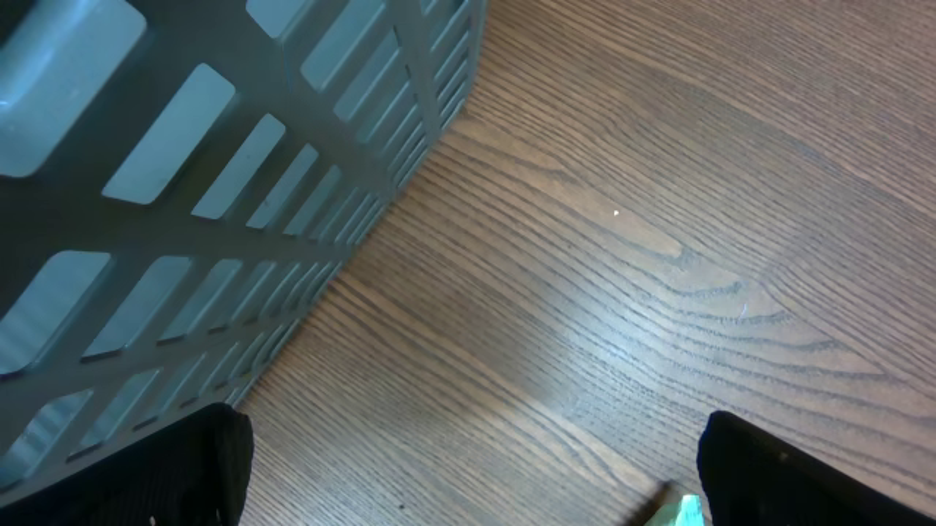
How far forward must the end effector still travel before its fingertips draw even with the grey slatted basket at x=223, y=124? 3.2 cm
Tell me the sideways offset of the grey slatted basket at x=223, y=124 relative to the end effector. left: 5.1 cm
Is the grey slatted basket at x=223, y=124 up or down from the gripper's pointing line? up
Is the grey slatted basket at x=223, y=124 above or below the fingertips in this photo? above
